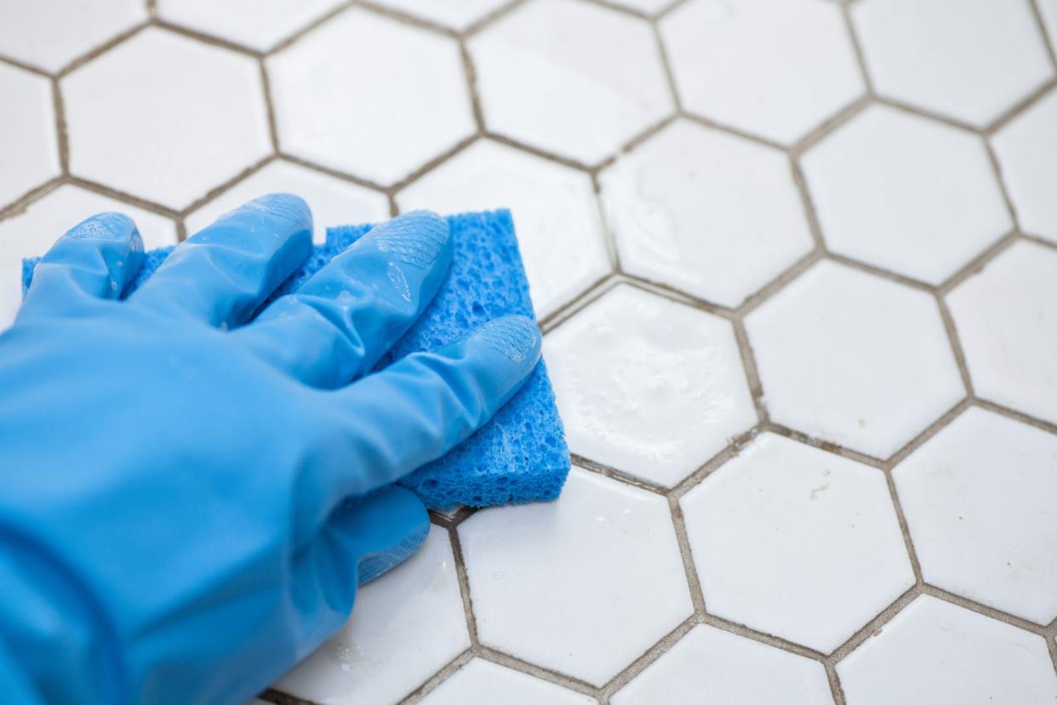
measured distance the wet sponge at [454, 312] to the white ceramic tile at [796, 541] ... 10.5 centimetres
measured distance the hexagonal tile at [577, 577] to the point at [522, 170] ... 11.2 centimetres
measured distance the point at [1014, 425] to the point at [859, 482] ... 4.5 centimetres
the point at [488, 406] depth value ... 35.7 centimetres
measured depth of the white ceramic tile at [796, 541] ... 37.9 centimetres
